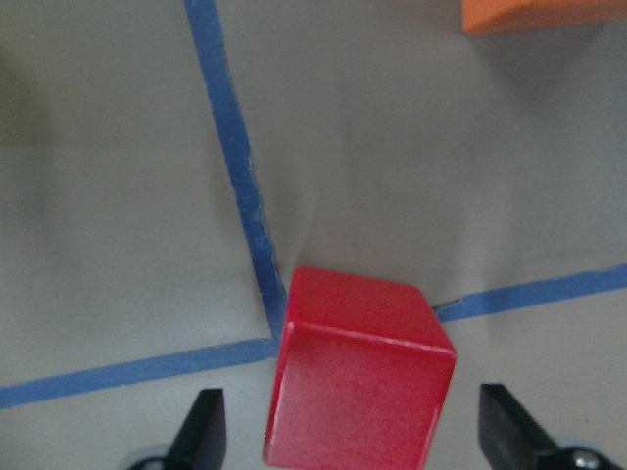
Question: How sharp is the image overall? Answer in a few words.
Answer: Somewhat soft and slightly blurry.

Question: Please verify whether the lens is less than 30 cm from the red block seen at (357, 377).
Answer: Yes.

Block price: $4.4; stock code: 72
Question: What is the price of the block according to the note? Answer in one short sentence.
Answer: The block's price is $4.4.

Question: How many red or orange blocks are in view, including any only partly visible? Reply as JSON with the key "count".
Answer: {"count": 2}

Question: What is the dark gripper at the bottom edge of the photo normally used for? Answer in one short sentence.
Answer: It is used for grasping and holding objects.

